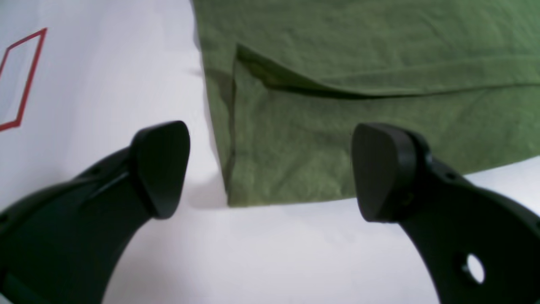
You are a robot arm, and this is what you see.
(1) pixel x=134, y=219 further from lens than pixel x=397, y=17
Solution: No
(2) Compare pixel x=273, y=37 with pixel x=271, y=131: which one is closer to the camera?
Solution: Of pixel x=273, y=37 and pixel x=271, y=131, the shallower in depth is pixel x=271, y=131.
(3) Tell me the distance between pixel x=503, y=30 and pixel x=138, y=60.
Solution: The 3D distance between pixel x=503, y=30 and pixel x=138, y=60 comes to 16.4 inches.
